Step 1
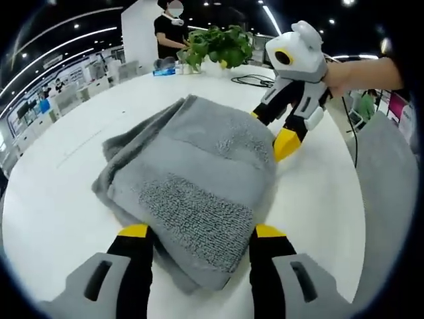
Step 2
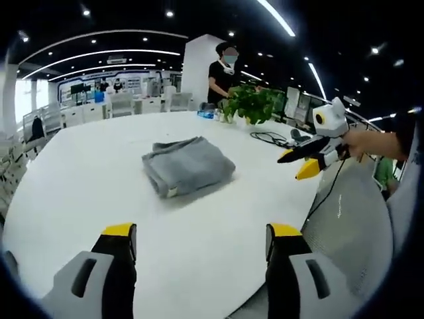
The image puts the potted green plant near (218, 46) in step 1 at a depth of 482 mm.
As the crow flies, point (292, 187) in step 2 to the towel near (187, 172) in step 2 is 303 mm.
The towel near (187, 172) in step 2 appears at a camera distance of 286 mm.
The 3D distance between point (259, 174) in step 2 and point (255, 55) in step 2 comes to 5015 mm.
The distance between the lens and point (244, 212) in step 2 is 260 mm.
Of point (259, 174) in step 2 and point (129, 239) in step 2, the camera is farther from point (259, 174) in step 2.
